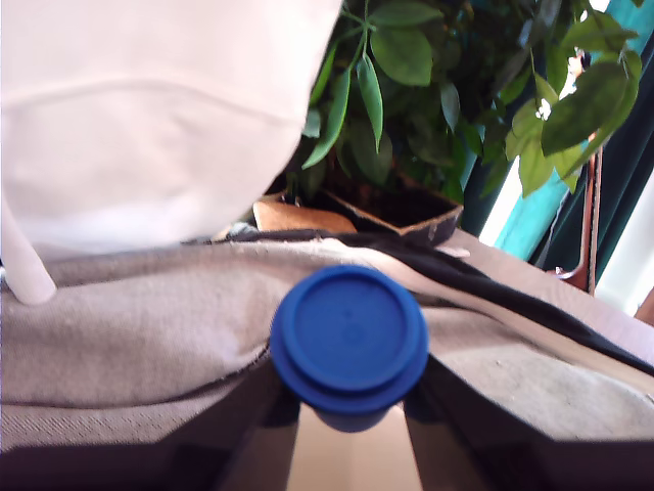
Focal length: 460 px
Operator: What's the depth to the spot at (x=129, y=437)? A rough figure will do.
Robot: 22 centimetres.
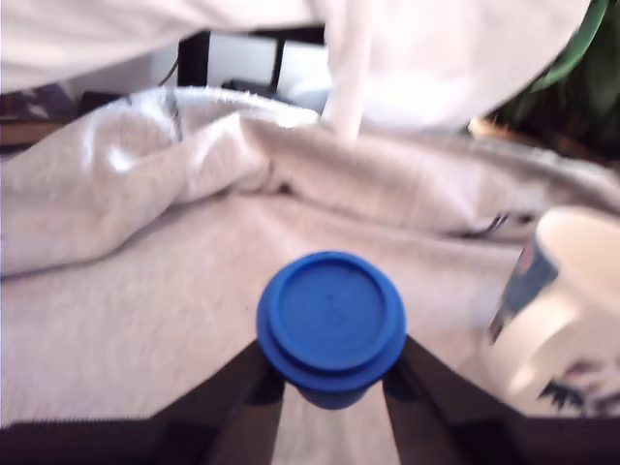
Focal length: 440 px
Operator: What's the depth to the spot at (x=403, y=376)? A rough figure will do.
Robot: 10 centimetres.
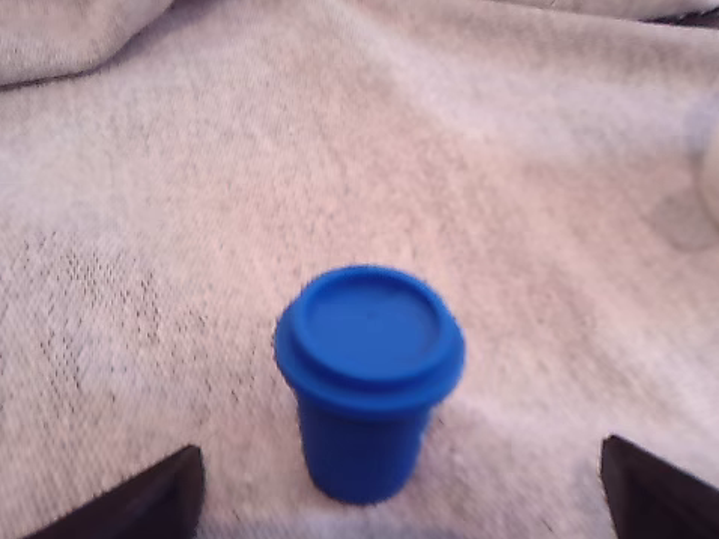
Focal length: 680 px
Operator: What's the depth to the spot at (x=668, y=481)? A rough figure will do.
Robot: 11 centimetres.
